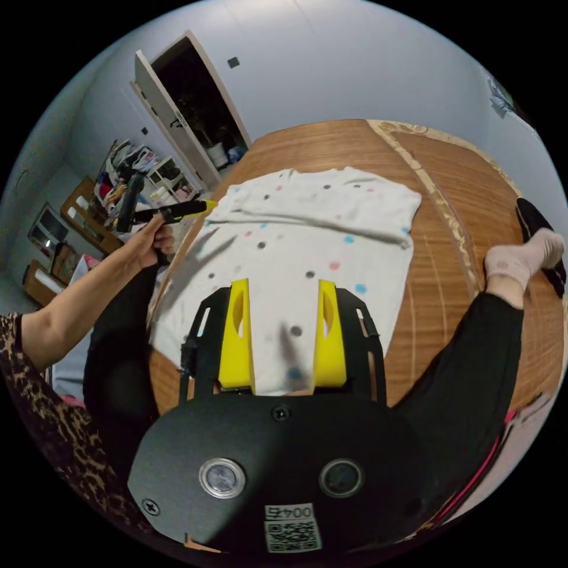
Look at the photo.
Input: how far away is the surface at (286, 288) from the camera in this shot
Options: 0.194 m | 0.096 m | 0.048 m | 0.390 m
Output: 0.390 m
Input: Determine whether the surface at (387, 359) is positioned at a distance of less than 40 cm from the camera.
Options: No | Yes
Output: Yes
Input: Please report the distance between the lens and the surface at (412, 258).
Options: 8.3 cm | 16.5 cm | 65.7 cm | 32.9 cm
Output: 32.9 cm
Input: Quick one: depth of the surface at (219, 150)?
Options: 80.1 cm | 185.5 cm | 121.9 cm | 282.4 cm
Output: 282.4 cm
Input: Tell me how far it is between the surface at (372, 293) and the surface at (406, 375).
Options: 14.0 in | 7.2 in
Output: 7.2 in
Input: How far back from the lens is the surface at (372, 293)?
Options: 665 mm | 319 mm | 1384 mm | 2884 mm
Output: 319 mm
